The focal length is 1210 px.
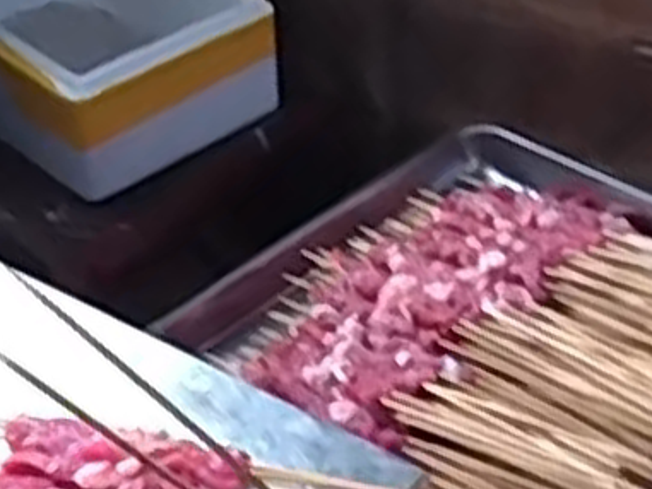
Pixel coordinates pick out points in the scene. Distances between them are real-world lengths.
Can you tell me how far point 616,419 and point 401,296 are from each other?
16.3 centimetres

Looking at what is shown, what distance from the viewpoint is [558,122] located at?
1099 millimetres

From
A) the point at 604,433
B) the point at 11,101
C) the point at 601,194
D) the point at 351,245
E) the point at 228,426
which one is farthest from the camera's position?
the point at 11,101

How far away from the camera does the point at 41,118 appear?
1065 mm

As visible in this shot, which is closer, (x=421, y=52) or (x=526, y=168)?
(x=526, y=168)

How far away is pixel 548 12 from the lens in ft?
3.431

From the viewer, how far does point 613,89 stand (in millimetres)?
1046

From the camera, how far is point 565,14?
1.037 metres

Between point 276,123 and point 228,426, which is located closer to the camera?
point 228,426

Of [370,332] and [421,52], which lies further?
[421,52]

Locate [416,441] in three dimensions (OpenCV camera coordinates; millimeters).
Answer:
(56, 123, 751)

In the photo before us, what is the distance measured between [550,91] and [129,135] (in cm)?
37.8

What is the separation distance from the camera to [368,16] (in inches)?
45.68

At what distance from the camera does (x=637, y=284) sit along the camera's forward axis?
32.82 inches

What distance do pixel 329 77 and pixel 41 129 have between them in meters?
0.305

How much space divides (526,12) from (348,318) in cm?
38.3

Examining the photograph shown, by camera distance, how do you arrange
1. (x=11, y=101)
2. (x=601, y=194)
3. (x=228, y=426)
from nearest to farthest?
(x=228, y=426)
(x=601, y=194)
(x=11, y=101)

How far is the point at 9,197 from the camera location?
1074 mm

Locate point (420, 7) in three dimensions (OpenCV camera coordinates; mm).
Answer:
(88, -222, 1122)

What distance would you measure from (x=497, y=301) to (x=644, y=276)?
0.349 ft

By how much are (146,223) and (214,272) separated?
9.73 inches

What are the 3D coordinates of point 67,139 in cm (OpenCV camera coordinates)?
(-22.2, -9.0, 103.7)

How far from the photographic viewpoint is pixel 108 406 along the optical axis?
22.61 inches
